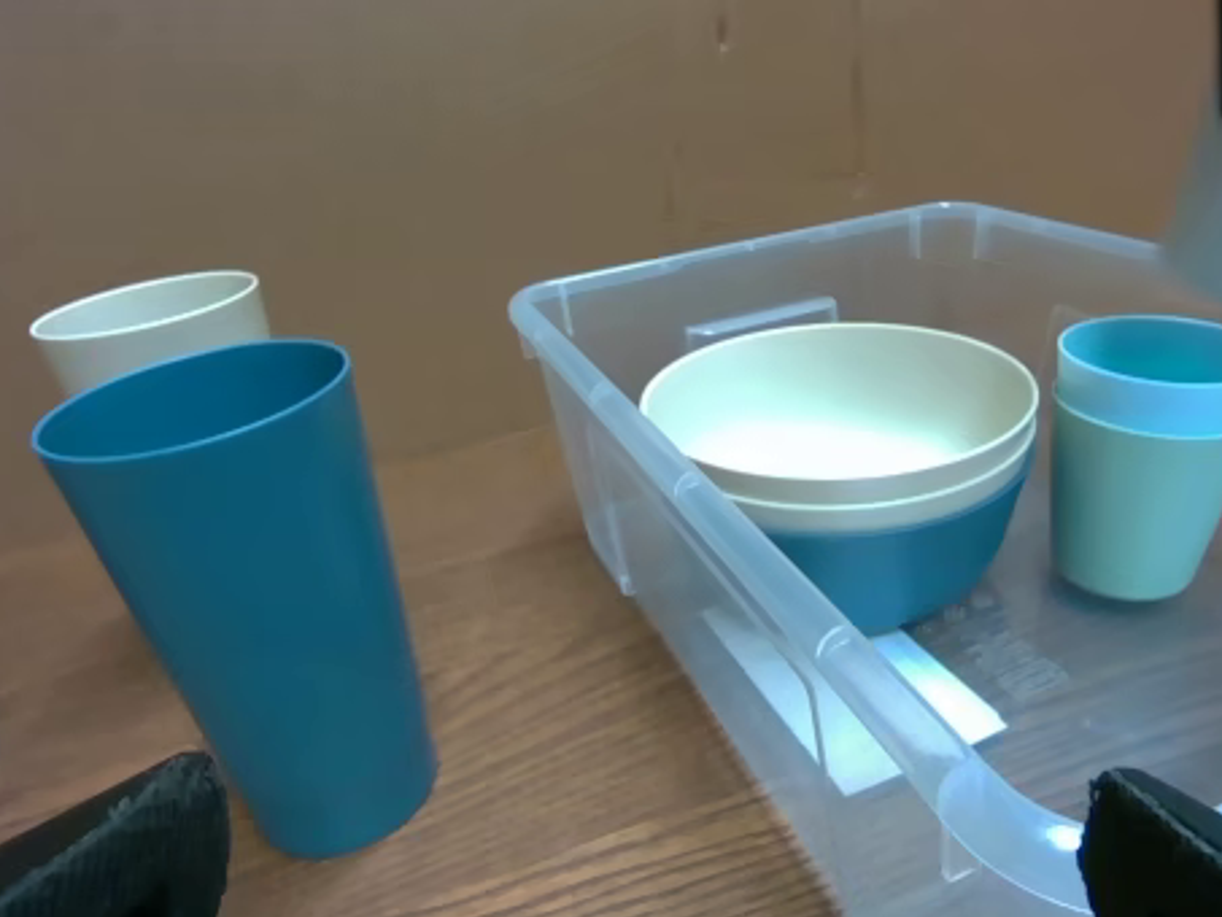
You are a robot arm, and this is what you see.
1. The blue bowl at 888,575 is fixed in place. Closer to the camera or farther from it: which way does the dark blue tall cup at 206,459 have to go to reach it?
Farther.
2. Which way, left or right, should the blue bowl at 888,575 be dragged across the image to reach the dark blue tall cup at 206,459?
Left.
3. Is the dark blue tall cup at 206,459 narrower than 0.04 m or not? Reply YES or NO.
NO.
